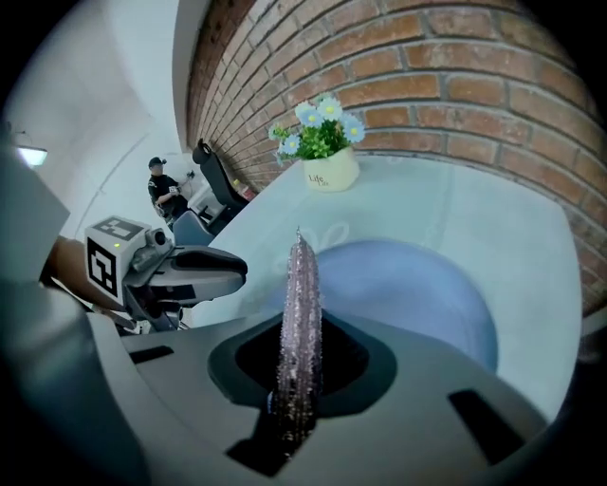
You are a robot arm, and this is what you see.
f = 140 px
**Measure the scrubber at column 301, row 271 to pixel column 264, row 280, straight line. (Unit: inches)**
~6.7 inches

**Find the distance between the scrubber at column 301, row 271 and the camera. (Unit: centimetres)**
~8.7 centimetres

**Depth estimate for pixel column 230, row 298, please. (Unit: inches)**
~9.6 inches

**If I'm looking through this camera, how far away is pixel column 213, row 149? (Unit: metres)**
~1.088 metres

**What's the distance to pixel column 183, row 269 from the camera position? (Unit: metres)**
~0.126 metres

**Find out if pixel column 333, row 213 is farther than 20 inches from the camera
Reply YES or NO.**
NO

